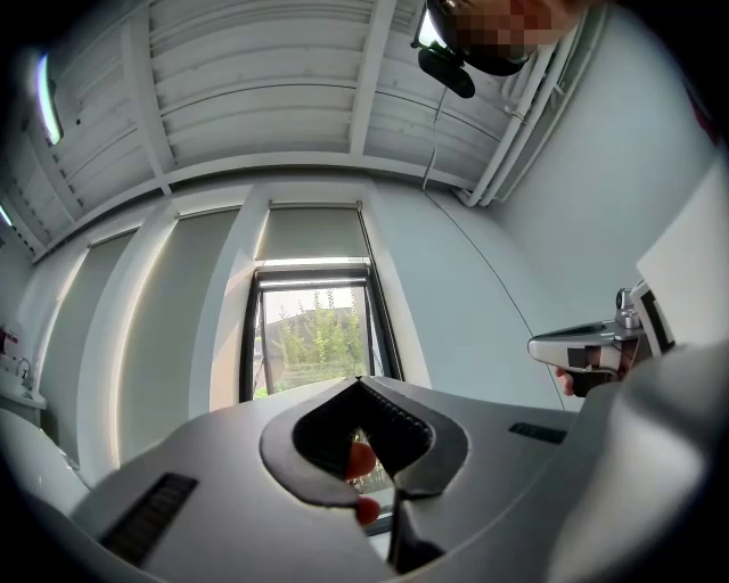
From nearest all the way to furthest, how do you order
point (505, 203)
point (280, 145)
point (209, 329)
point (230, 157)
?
1. point (209, 329)
2. point (230, 157)
3. point (280, 145)
4. point (505, 203)

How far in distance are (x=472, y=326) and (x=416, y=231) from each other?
2.128 feet

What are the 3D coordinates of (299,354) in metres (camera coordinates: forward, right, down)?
(1.014, -0.409, 0.390)

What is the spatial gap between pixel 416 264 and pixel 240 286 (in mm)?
889

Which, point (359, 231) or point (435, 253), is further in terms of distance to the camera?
point (359, 231)

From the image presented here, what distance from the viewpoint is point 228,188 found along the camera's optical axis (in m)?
1.001

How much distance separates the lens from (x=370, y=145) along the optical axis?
1.202m

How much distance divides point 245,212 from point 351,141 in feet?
3.031

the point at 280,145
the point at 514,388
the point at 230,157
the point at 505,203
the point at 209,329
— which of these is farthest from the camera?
the point at 505,203

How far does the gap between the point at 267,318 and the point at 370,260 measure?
770 millimetres

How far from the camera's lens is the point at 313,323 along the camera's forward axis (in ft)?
3.502

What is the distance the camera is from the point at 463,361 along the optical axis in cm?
61.7

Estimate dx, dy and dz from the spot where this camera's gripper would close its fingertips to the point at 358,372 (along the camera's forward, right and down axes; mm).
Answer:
(972, -46, 478)

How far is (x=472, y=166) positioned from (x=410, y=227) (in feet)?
4.298

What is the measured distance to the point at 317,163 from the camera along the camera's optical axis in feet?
3.724

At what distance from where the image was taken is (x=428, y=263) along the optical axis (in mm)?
883

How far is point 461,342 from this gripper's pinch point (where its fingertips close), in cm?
70.7

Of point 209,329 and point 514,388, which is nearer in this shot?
point 209,329

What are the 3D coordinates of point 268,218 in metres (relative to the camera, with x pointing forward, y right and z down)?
(1.169, -0.737, -0.578)

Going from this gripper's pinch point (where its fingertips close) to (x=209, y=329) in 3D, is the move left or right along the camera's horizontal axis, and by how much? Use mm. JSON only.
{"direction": "left", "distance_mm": 573}

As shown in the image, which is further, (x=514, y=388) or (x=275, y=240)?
(x=275, y=240)

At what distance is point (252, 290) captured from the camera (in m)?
0.883

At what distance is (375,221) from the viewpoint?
41.89 inches

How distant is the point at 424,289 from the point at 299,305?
75.8 cm

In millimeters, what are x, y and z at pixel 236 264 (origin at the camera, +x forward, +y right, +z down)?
(695, -597, -132)

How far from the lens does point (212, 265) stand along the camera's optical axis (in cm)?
86.4

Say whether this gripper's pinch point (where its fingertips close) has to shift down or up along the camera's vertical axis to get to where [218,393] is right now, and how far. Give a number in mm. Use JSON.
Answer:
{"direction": "down", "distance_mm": 296}
